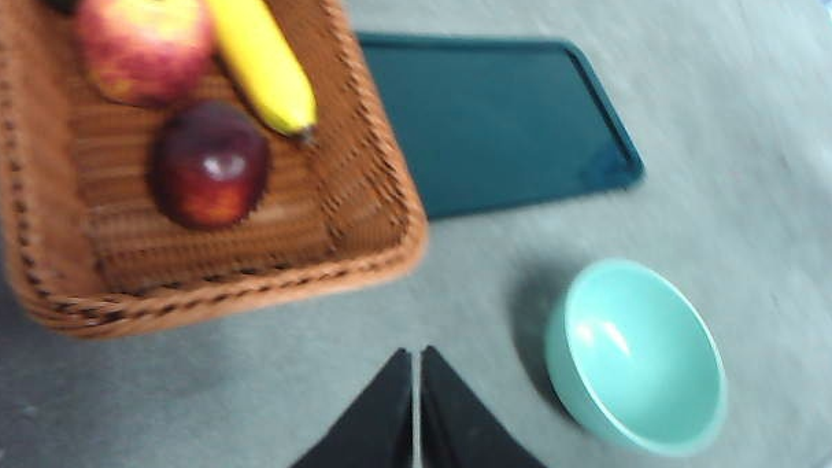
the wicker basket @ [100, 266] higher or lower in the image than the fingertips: higher
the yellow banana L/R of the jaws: left
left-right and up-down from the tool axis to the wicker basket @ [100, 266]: left: 16.3 centimetres, down: 6.5 centimetres
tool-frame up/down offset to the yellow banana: up: 2.4 centimetres
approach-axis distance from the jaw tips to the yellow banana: 27.4 centimetres
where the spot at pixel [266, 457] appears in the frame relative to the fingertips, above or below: below
